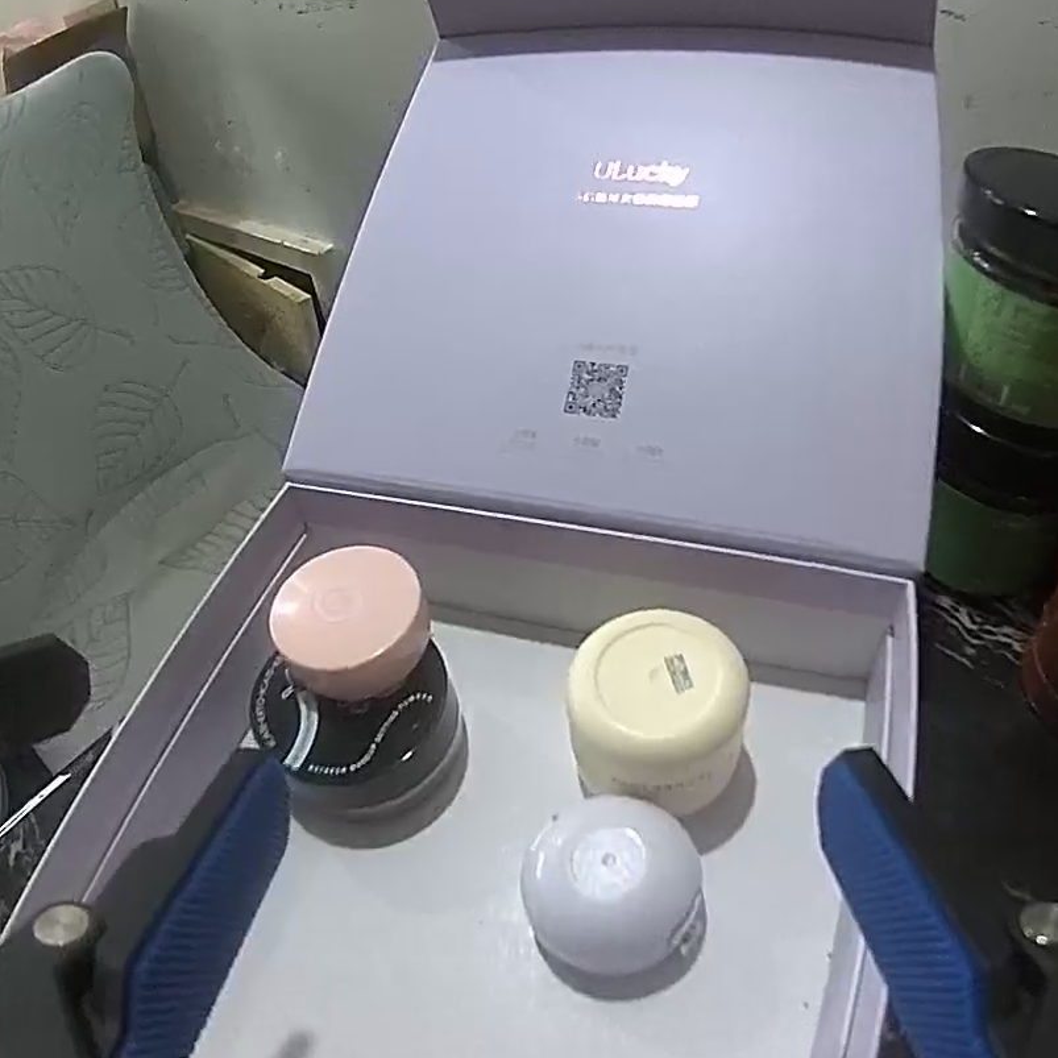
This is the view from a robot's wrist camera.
If this photo were turned upside down, would the pink lid seen at (349, 610) show up to the right or left of the box lid seen at (642, 282)? Answer: right
If the box lid seen at (642, 282) is dragged toward the pink lid seen at (349, 610), which side of the box lid seen at (642, 282) trails, left or right? Answer: right
